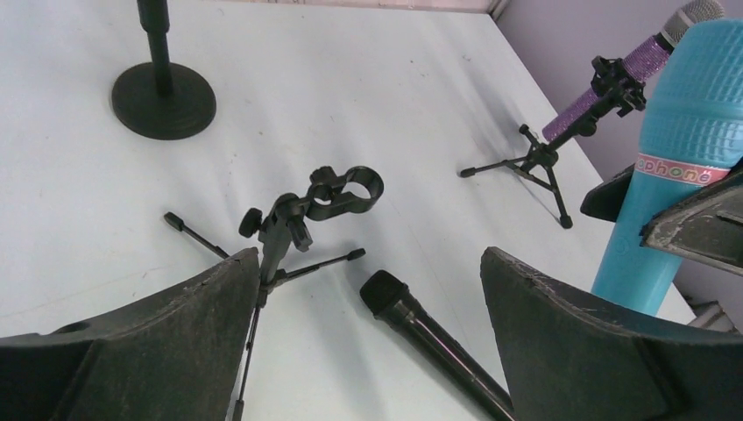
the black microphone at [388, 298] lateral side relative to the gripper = right
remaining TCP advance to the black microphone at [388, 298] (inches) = 4.0
